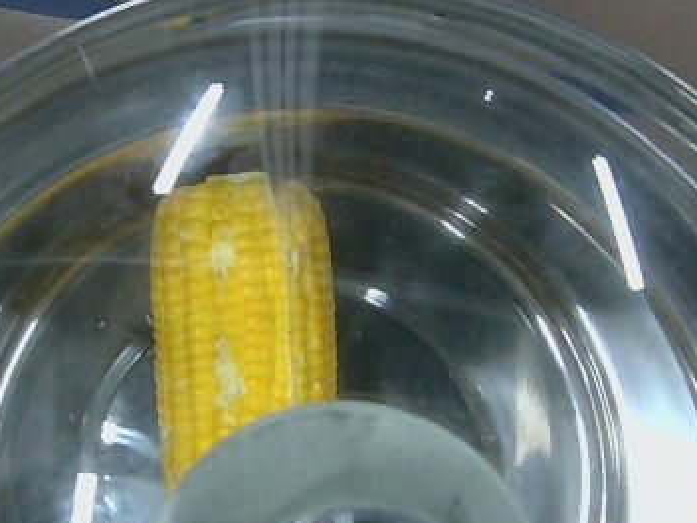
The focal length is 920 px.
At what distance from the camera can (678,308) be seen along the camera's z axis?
223 mm

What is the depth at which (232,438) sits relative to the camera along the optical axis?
161 millimetres

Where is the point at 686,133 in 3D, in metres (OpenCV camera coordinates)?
(0.073, -0.028, 0.204)

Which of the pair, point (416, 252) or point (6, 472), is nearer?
point (6, 472)

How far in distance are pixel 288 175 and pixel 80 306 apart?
0.232 feet

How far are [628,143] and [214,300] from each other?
107 millimetres

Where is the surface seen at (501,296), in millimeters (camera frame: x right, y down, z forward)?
(46, 10, 279)

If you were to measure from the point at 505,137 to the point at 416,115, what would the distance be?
0.070 feet

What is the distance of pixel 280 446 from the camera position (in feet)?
0.521

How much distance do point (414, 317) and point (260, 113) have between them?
10.0 centimetres

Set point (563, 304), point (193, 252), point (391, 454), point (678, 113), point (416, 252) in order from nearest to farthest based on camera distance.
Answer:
1. point (391, 454)
2. point (678, 113)
3. point (193, 252)
4. point (563, 304)
5. point (416, 252)

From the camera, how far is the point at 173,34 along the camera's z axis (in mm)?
196

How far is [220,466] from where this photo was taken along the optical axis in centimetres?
15.9

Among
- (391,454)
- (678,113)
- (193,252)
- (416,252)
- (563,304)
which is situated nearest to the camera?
(391,454)

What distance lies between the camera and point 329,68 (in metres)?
0.208

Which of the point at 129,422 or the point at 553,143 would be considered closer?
the point at 553,143

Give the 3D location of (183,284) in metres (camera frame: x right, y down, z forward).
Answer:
(-0.043, 0.006, 0.237)

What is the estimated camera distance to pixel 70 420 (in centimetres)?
26.2

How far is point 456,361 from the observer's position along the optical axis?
0.292 metres

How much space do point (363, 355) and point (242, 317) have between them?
6.7 centimetres

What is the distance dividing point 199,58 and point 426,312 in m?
0.122

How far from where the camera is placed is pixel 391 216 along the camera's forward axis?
27.2 centimetres

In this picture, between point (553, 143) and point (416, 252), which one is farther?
point (416, 252)
